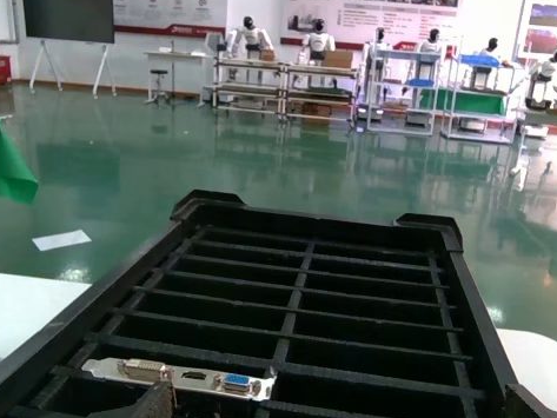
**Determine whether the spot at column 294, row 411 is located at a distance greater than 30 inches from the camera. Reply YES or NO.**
NO

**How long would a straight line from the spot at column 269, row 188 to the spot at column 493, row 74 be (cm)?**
388.6

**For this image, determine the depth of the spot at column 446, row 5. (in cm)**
591.6

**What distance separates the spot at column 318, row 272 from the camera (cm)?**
47.9

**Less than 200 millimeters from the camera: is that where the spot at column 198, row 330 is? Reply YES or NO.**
NO

